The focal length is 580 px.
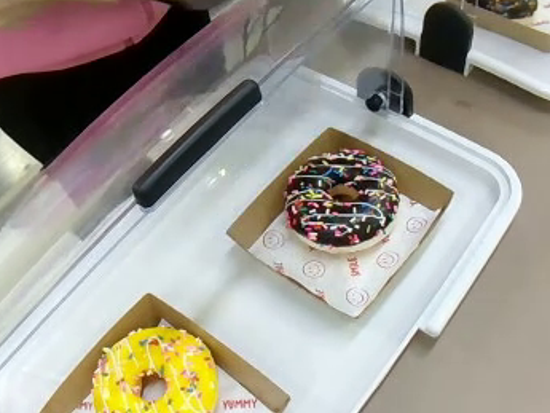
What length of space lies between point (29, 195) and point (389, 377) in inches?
11.10

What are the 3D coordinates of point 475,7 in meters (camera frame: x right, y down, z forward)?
(0.227, -0.232, 0.609)

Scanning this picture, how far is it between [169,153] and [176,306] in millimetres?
190

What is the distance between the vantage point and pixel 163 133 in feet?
1.01

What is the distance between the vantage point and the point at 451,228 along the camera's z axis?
0.46 m

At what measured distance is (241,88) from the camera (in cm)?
31.5

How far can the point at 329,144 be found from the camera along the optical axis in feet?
1.66

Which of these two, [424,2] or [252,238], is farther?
[424,2]

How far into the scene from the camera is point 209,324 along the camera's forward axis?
1.445 feet

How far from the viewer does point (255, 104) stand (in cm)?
32.1

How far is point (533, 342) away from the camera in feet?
1.36

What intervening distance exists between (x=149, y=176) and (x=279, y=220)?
0.672ft

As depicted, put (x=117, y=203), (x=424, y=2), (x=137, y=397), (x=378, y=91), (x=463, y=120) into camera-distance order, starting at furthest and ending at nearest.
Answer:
(x=424, y=2) → (x=463, y=120) → (x=378, y=91) → (x=137, y=397) → (x=117, y=203)

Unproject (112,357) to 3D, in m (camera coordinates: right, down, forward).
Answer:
(-0.120, 0.109, 0.400)

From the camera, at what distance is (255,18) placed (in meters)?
0.37

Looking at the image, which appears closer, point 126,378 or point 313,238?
point 126,378

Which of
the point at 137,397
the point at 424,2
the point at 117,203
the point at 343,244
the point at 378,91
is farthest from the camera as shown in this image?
the point at 424,2

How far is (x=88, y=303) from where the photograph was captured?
1.523 feet

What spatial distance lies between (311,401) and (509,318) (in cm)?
17.2

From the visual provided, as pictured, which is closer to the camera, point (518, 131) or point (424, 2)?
point (518, 131)

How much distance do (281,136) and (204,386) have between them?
0.839 feet

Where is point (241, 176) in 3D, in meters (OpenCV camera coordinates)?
(-0.030, -0.028, 0.524)

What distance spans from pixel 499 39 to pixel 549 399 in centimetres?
39.9
